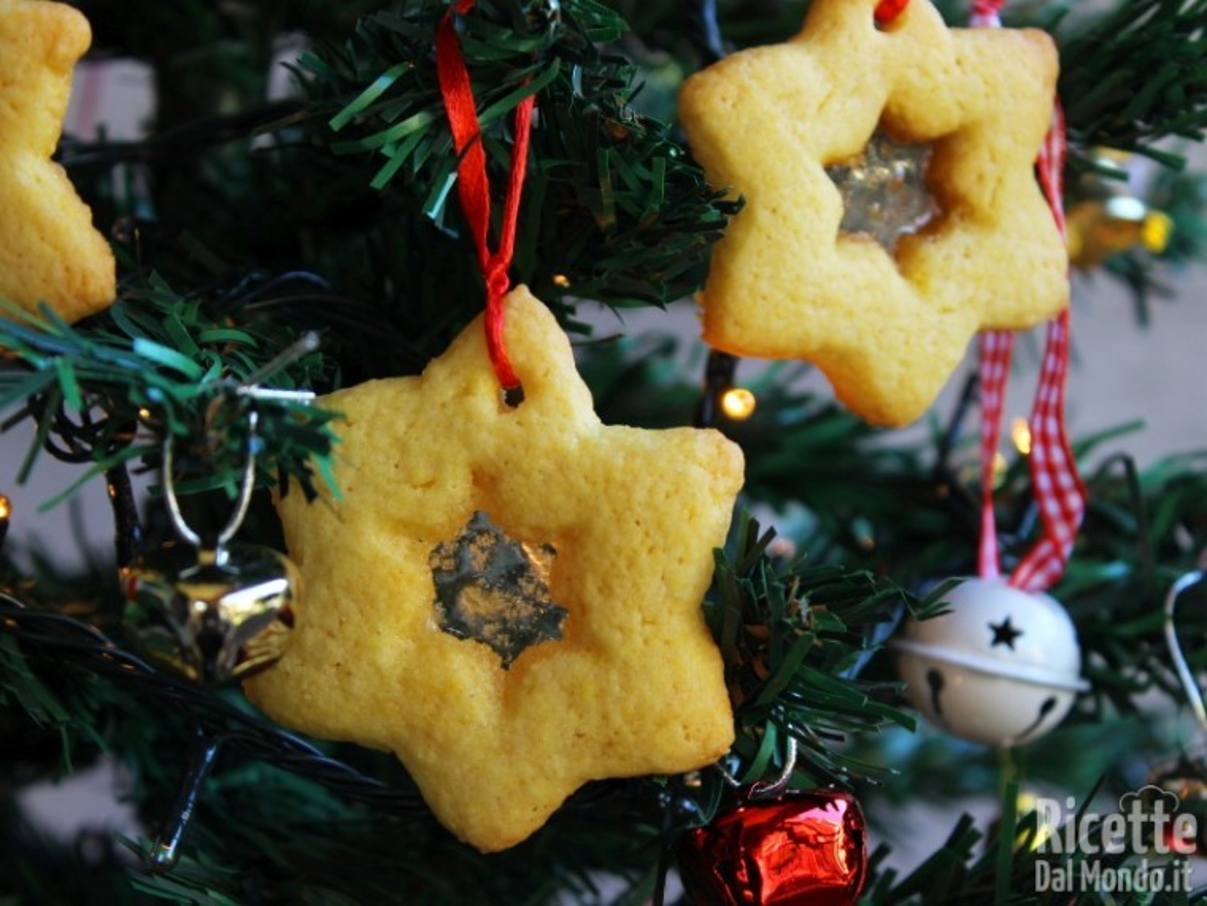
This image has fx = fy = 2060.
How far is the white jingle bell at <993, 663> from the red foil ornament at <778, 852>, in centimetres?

Around 6.4 centimeters, point to point.

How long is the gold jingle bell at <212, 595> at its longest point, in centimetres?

I'd say 3.3 centimeters.

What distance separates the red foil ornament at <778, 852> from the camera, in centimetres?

The camera is 27.6 centimeters from the red foil ornament at <778, 852>.

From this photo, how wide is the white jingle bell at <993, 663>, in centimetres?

It measures about 2.9 centimeters.

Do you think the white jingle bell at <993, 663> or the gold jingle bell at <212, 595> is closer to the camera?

The gold jingle bell, I think.

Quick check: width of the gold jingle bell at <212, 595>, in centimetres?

It measures about 2.0 centimeters.

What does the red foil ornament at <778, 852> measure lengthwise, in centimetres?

Estimated 2.5 centimeters.

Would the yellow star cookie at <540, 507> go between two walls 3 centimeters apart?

No.

